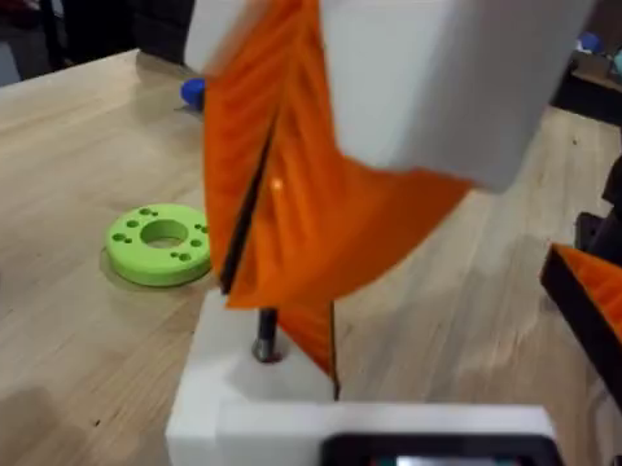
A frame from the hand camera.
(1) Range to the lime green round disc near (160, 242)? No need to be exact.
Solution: 41 cm.
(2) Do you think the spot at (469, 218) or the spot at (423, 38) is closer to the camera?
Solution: The spot at (423, 38).
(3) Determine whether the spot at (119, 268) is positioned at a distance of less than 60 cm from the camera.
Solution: Yes.
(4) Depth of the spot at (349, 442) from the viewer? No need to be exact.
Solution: 9 cm.
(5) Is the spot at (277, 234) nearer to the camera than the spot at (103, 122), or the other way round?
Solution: The spot at (277, 234).
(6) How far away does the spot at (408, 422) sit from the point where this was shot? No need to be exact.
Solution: 8 cm.
